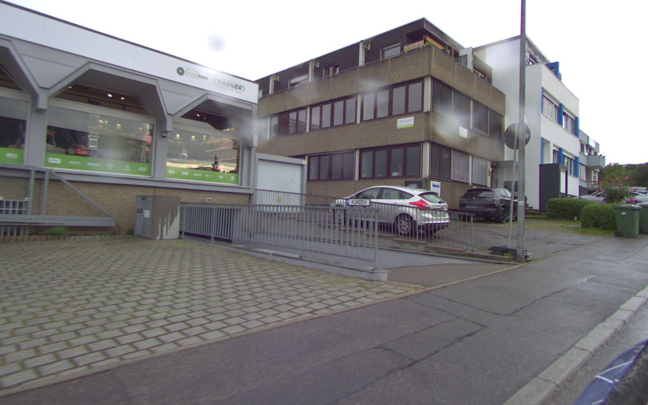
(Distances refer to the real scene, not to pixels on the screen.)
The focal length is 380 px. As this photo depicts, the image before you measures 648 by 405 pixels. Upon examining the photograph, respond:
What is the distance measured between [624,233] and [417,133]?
914 cm

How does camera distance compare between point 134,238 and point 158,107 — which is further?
point 158,107

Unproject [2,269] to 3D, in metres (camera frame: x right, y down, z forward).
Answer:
(-5.63, 1.13, 6.41)

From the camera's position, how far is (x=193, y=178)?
46.0 feet

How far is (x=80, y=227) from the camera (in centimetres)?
1119

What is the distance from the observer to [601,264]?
27.2ft

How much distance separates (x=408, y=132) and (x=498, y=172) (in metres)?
10.4

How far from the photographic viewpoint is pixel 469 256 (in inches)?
363

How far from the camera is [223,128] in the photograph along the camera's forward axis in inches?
673

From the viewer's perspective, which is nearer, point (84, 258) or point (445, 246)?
point (84, 258)

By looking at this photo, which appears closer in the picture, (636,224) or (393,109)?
(636,224)

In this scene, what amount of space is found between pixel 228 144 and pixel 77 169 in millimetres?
6206

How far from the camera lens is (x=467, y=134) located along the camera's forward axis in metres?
22.0

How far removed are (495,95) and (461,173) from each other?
6.81 meters

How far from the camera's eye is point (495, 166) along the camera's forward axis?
88.2 feet

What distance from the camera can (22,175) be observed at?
10001 millimetres

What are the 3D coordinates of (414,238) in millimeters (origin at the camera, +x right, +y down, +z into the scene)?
(2427, 931, 10412)

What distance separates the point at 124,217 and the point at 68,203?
1.65 m

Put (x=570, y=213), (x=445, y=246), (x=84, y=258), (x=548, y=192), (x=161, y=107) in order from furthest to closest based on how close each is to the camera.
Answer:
(x=548, y=192), (x=570, y=213), (x=161, y=107), (x=445, y=246), (x=84, y=258)

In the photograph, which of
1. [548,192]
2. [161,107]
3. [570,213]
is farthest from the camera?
[548,192]

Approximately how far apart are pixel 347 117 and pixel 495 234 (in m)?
17.0

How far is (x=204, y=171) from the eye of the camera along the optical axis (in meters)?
14.4

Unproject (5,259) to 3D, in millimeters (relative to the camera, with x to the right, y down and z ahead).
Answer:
(-6248, 1081, 7179)
